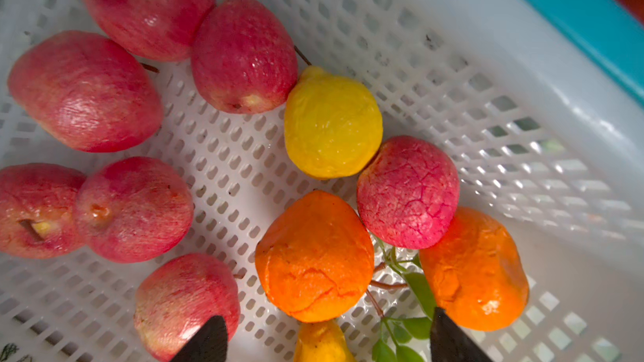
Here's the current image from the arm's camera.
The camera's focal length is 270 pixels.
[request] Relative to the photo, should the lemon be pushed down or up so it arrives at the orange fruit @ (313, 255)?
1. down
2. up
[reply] 1
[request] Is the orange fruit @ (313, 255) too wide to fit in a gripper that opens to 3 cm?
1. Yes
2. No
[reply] 1
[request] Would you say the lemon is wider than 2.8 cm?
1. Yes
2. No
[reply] 1
